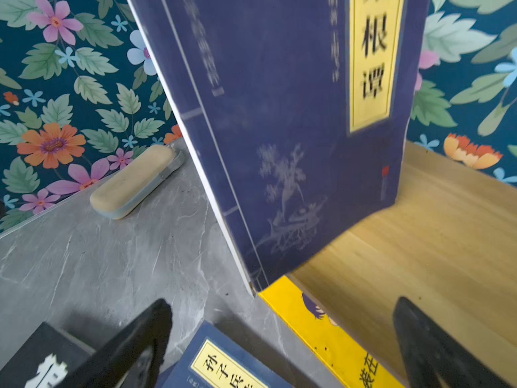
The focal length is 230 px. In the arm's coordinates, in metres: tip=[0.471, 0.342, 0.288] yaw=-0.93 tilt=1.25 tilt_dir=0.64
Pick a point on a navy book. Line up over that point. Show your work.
Navy book: at (286, 68)
Going straight down, the gripper lands at: (277, 344)
Gap right in the image: about 0.005 m
Gap up in the image: about 0.076 m
Image right, in the arm's axes = (cos(yaw), sin(yaw)) = (cos(-0.93), sin(-0.93)) = (0.598, -0.802)
Image up, in the arm's axes = (-sin(yaw), cos(yaw)) = (0.802, 0.598)
Move = gap right * image right + gap up * image up = 0.005 * (0.598, -0.802) + 0.076 * (0.802, 0.598) = (0.064, 0.041) m
Target = tip + move = (0.471, 0.342) + (0.064, 0.041) = (0.535, 0.383) m
Distance to move = sqrt(0.064^2 + 0.041^2) = 0.076 m
Already lined up (within 0.02 m)? 0.076 >= 0.02, so no
